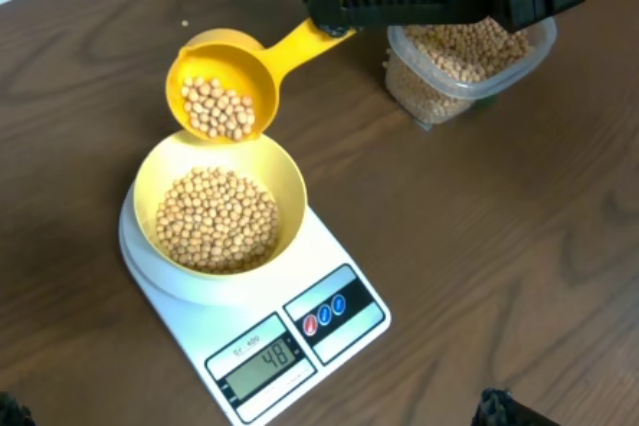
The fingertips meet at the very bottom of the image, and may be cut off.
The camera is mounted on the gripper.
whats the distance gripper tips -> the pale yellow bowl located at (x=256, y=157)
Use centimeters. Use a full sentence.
Measured from the fingertips, the pale yellow bowl located at (x=256, y=157) is 27.8 centimeters away.

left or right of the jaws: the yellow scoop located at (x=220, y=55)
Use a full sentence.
The yellow scoop located at (x=220, y=55) is positioned to the gripper's left.

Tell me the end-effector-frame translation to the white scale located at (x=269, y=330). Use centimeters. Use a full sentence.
The fingertips will meet the white scale located at (x=269, y=330) after a gripper-frame move of 1.1 centimeters to the right, 13.1 centimeters down and 22.4 centimeters forward.

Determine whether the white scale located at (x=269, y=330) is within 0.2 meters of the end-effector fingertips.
no

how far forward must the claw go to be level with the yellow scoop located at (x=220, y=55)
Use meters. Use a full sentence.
Projected onto the approach axis, the distance from the fingertips to the yellow scoop located at (x=220, y=55) comes to 0.210 meters.

